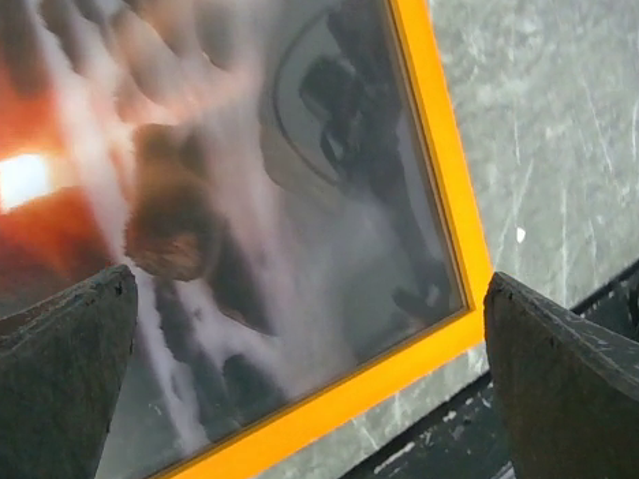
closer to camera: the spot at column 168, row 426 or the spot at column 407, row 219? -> spot at column 168, row 426
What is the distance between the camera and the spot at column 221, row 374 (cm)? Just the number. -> 29.8
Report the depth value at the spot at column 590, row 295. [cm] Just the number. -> 45.5
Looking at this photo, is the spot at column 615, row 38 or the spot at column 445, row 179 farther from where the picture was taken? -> spot at column 615, row 38
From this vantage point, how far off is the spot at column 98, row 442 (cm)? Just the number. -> 13.0
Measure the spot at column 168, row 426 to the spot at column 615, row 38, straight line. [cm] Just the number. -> 44.0
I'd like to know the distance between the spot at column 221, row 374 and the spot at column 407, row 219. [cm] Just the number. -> 14.5
